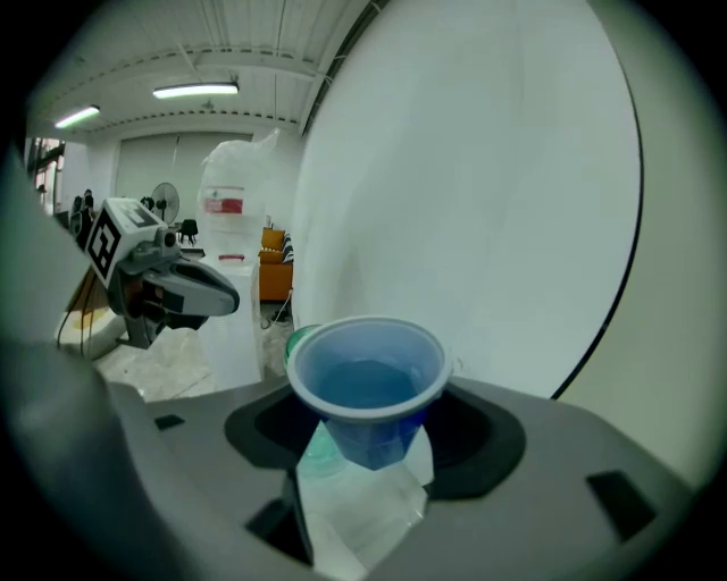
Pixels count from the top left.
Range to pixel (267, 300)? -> 162.0 cm.
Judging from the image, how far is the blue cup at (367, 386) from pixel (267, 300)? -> 183.9 cm.
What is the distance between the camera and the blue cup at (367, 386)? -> 10.4 cm.
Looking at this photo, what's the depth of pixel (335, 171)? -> 53.6 cm.
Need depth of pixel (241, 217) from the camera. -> 55.0 cm.
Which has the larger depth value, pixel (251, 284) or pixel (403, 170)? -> Pixel (251, 284).
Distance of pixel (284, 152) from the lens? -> 280.4 cm.
